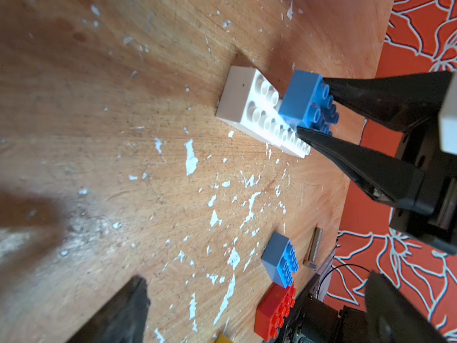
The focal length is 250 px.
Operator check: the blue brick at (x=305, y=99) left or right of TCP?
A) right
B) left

A

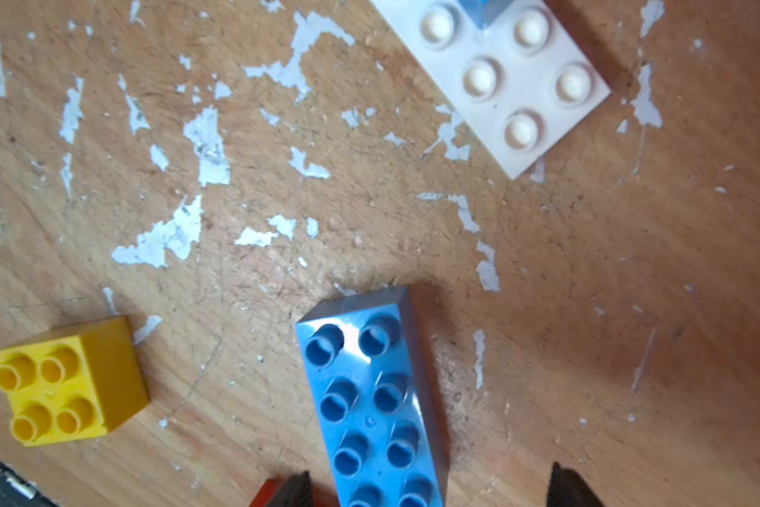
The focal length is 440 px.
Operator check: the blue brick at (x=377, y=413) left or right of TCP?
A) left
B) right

A

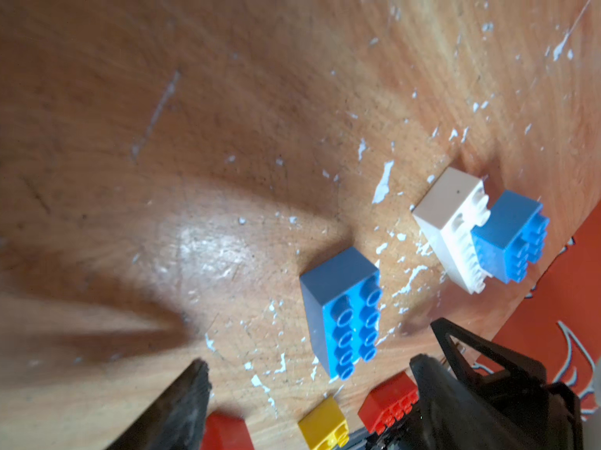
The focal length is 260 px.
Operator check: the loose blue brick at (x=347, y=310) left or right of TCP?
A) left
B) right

B

